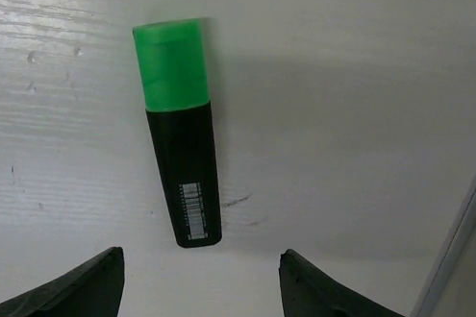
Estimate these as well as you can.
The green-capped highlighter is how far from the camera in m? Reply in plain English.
Relative to the camera, the green-capped highlighter sits at a depth of 0.142 metres.
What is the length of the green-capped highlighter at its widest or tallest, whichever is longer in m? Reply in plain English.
The object referred to as the green-capped highlighter is roughly 0.103 metres long.
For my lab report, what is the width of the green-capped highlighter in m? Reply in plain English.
The span of the green-capped highlighter from edge to edge is 0.026 metres.
